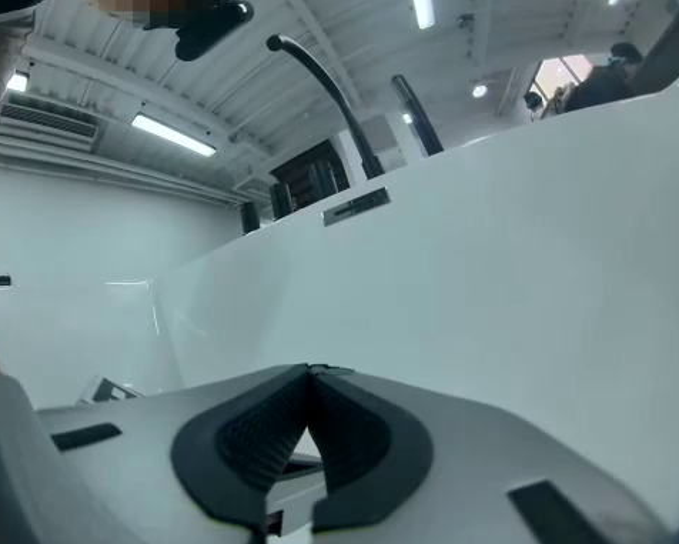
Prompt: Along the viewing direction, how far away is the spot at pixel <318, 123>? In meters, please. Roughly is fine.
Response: 2.71 m.

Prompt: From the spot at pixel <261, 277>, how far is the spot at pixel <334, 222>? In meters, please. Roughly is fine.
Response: Approximately 0.18 m.

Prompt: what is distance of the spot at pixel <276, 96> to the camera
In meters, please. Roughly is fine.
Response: It's 2.09 m away.

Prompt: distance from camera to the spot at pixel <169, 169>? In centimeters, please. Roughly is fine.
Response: Close to 256 cm.

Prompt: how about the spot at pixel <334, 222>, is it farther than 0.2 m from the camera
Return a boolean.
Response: true

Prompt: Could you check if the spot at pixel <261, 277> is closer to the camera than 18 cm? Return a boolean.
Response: false

